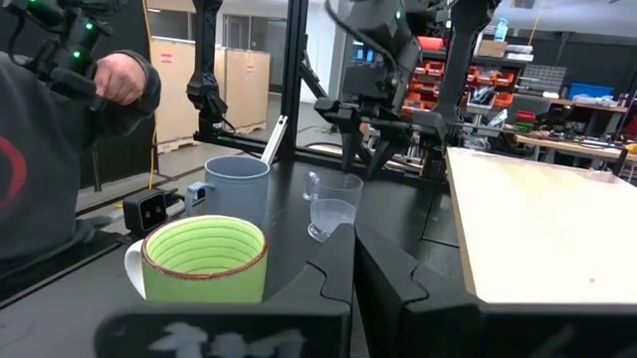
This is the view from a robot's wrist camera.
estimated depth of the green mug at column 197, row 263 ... 27 centimetres
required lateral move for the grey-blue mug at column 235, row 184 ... left
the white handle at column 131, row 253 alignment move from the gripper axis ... 17 centimetres left and 10 centimetres down
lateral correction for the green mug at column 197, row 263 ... 11 centimetres left
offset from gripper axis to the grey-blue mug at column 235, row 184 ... 12 centimetres left and 10 centimetres down
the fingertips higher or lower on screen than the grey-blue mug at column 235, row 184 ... lower
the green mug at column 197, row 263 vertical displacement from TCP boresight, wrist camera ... 11 centimetres down
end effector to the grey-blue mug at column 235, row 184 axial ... 30 centimetres
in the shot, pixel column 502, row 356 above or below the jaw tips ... below
